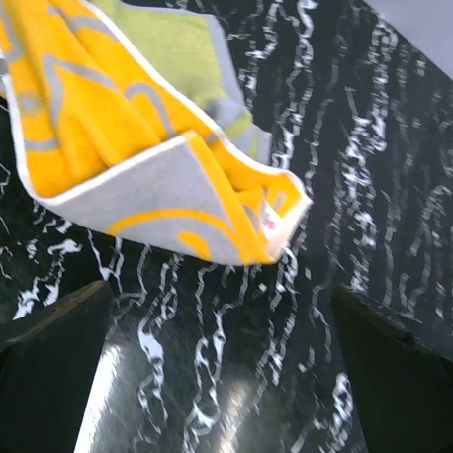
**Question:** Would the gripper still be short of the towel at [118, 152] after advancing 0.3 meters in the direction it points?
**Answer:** No

